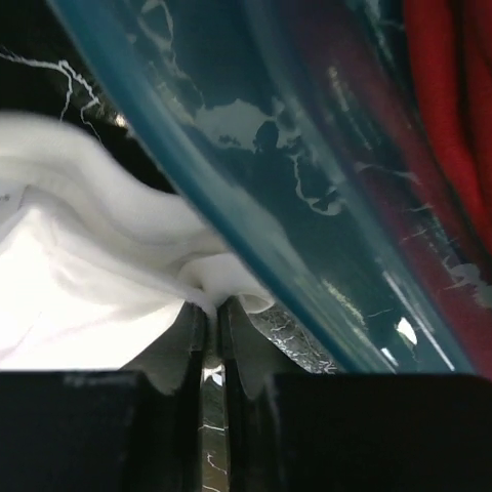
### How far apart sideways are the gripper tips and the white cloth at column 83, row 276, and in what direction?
Lining my fingers up with the white cloth at column 83, row 276 takes a sideways move of 0.046 metres to the left.

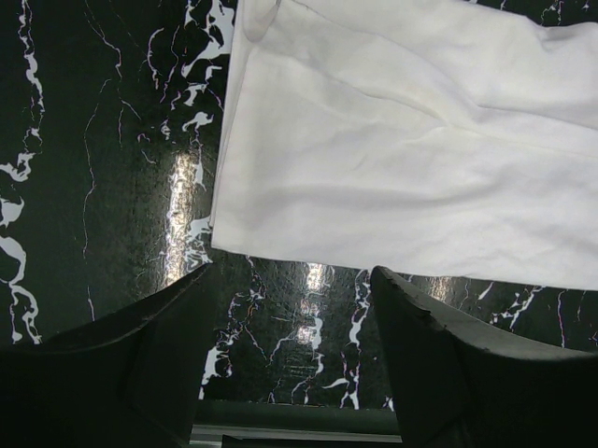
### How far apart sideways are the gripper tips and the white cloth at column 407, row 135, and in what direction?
Lining my fingers up with the white cloth at column 407, row 135 takes a sideways move of 0.080 metres to the right.

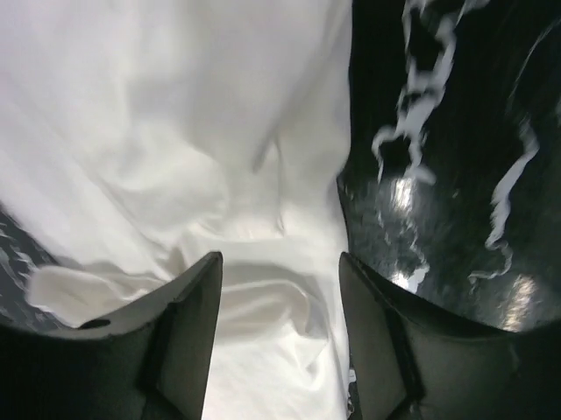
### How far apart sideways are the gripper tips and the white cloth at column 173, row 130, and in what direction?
Lining my fingers up with the white cloth at column 173, row 130 takes a sideways move of 0.054 metres to the left.

